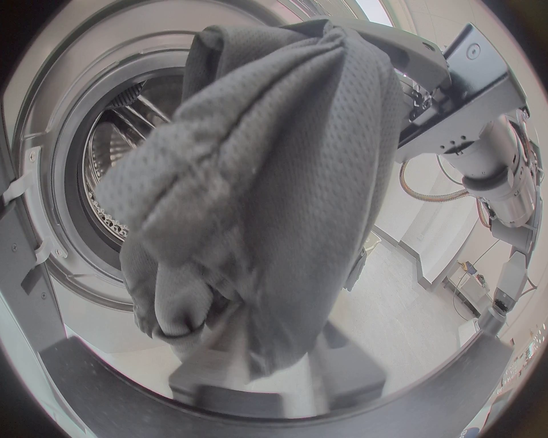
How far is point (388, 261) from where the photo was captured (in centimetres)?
133.7

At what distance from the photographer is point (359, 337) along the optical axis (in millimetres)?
521

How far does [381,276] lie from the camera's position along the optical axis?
104.8 centimetres

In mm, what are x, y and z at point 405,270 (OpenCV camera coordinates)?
(1530, 603, 1310)

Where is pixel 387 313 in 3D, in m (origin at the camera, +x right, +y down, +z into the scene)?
(0.724, 0.607, 0.690)

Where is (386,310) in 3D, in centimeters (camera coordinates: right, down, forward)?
(72.8, 59.4, 71.5)

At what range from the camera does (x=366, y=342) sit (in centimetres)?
49.8

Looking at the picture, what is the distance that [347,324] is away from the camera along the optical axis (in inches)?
22.61

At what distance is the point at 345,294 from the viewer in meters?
0.754

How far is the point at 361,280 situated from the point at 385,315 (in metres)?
0.297

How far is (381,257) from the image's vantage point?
4.448ft

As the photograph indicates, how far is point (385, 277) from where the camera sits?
1.053 m

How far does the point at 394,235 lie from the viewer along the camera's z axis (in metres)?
1.647
